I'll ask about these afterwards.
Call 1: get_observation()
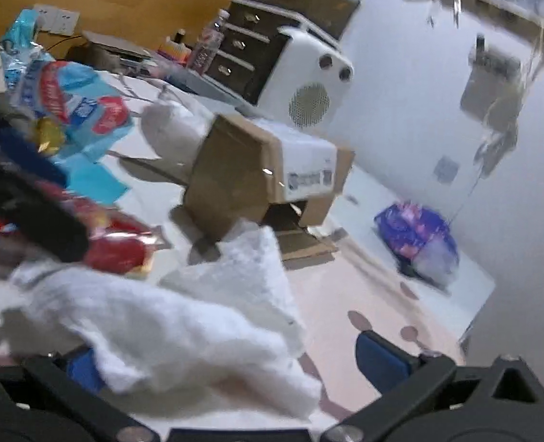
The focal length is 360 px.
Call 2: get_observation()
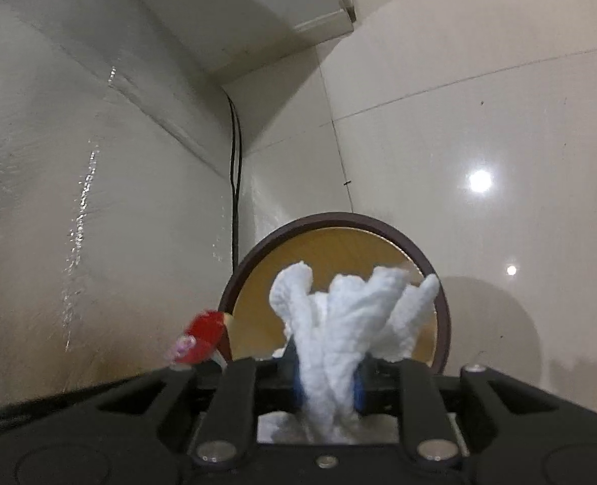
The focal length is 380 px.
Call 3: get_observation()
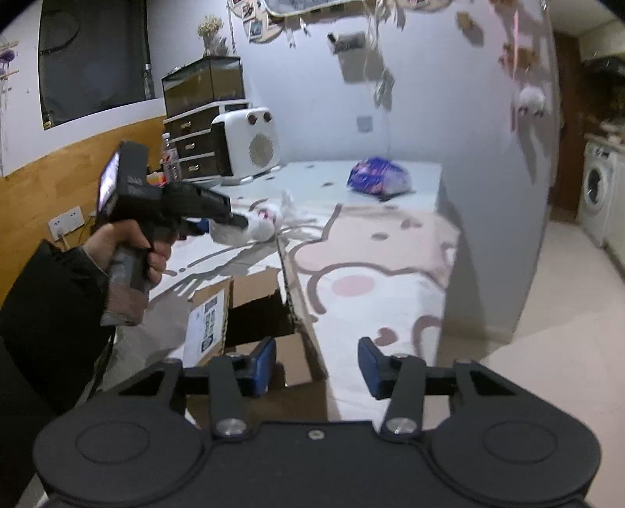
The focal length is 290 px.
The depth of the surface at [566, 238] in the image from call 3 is 1729 millimeters.
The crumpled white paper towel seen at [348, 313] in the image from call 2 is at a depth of 117 millimeters.
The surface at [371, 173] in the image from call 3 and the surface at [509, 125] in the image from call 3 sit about 568 millimeters from each other.
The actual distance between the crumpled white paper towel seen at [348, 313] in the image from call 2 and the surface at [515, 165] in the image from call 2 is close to 613 millimeters.
